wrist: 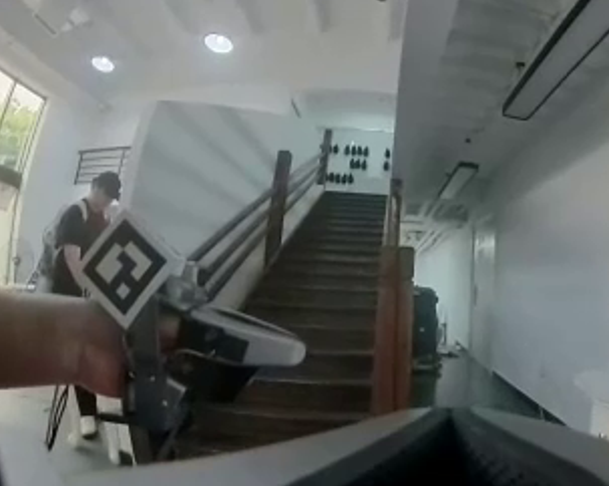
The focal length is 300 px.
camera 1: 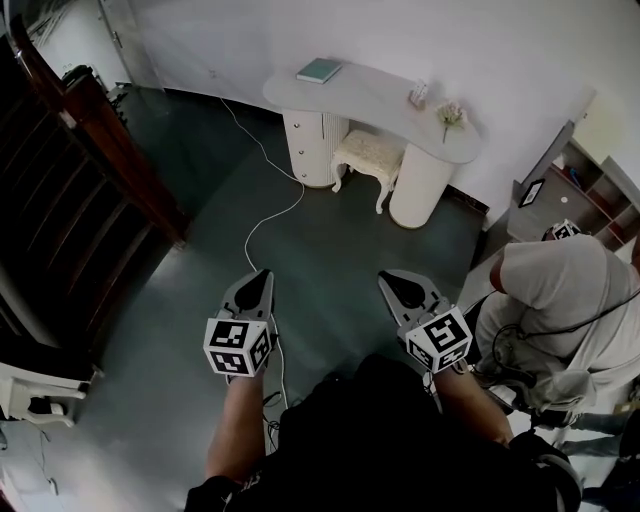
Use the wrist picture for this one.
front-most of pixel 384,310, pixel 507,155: pixel 384,310
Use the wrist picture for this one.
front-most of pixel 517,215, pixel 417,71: pixel 417,71
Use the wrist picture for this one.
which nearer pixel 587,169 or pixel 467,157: pixel 587,169
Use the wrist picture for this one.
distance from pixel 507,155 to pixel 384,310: 272cm
